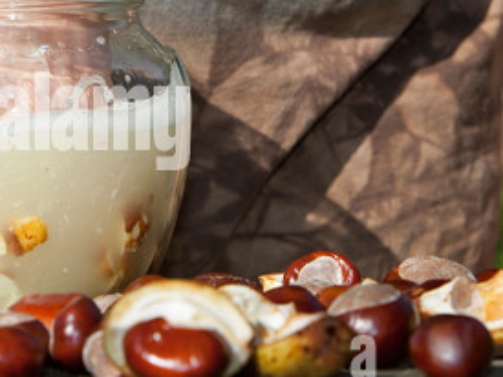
Determine whether the shiny brown chestnut at pixel <174, 355> is located at a distance greater than 2 m from the camera. True or false?
Answer: false
So how far away from us is the glass jar in this picture, in metres?
Answer: 0.889 m
What is the distance between the camera and the surface at <481, 123>, in metres?
Answer: 1.176 m
What depth does the camera see the surface at <86, 202> at, in metres?
Answer: 0.904 m
Looking at this photo, what's the depth of the surface at <59, 326>, in metres?
Answer: 0.807 m
depth from camera for the surface at <375, 215>
Answer in metres.
Answer: 1.155 m
